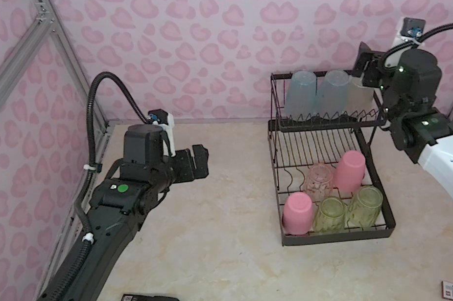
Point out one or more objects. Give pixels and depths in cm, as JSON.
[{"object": "pink cup front", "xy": [298, 207], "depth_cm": 87.6}, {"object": "orange translucent cup", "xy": [320, 177], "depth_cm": 101.7}, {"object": "yellow-green cup", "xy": [362, 98], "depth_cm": 95.0}, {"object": "black wire dish rack", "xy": [329, 175], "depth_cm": 103.9}]
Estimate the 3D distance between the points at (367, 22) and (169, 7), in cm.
53.5
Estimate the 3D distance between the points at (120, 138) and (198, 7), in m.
0.505
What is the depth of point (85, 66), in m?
1.095
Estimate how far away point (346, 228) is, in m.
0.942
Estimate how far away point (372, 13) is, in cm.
98.0
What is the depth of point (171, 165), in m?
0.681
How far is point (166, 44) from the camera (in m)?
1.044
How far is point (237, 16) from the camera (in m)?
0.991
